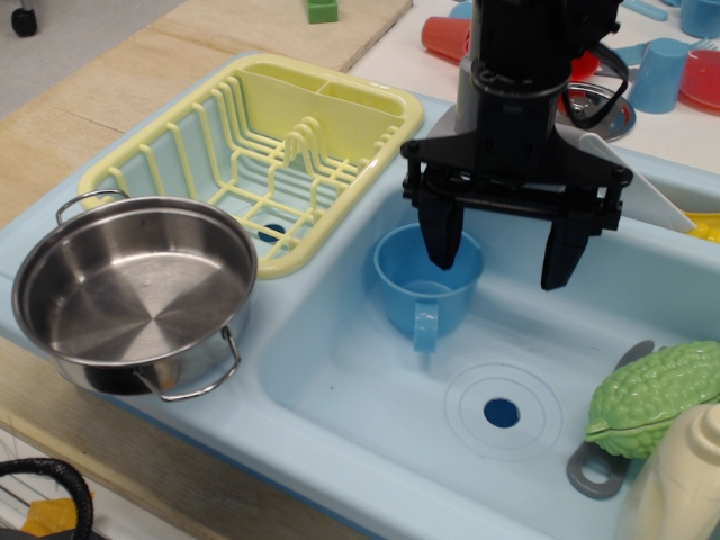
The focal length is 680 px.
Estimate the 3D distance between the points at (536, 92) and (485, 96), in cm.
2.0
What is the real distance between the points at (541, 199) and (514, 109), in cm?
5.4
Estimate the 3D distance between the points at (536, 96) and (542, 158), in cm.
3.5
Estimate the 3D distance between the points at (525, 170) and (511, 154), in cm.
1.0
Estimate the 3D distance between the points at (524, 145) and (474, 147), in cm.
3.3
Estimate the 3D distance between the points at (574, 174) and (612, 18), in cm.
6.4
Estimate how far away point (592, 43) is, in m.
0.260
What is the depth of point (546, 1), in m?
0.239
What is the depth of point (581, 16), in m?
0.243
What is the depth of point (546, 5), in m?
0.239
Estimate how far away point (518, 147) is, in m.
0.287
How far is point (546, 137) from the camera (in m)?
0.282
